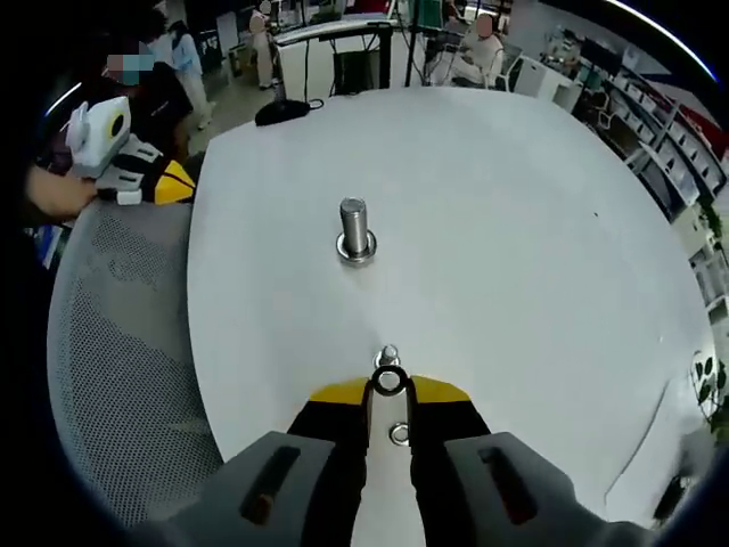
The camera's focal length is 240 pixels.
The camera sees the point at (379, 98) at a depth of 41.5 cm.
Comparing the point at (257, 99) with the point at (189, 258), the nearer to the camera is the point at (189, 258).
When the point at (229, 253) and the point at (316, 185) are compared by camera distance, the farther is the point at (316, 185).
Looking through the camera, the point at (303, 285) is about 21.3 cm away.
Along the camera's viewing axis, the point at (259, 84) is 233.1 cm out.
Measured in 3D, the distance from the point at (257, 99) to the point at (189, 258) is 293.8 cm.
